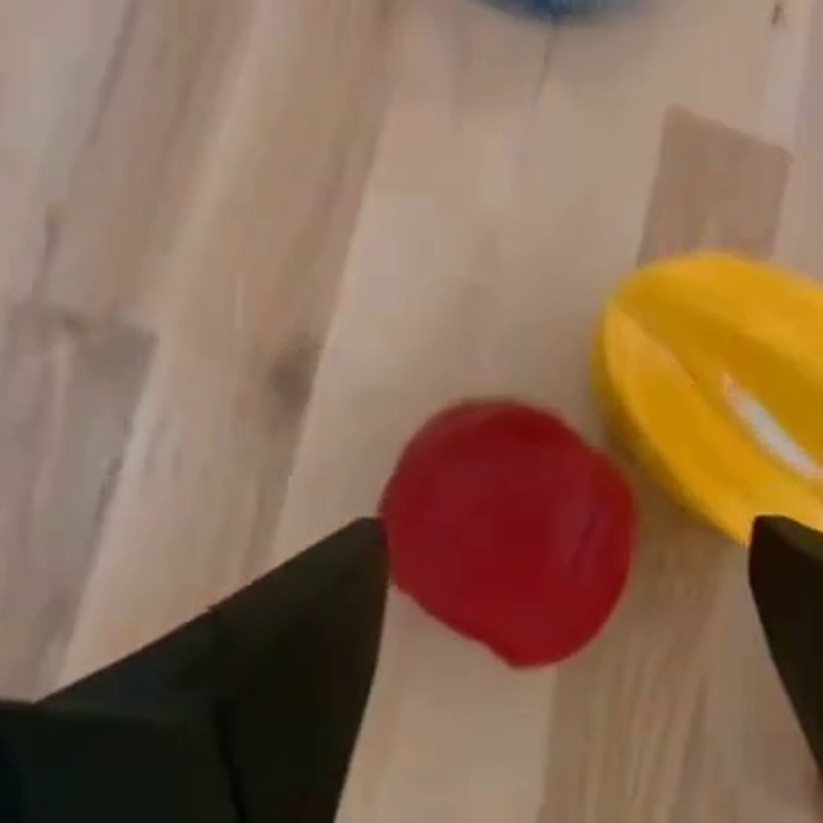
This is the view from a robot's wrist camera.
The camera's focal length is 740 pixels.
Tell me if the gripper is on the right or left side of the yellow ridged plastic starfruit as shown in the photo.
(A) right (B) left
(B)
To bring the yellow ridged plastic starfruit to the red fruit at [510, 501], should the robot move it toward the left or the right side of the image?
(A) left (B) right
(A)
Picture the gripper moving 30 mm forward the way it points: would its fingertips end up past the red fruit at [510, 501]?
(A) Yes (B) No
(B)
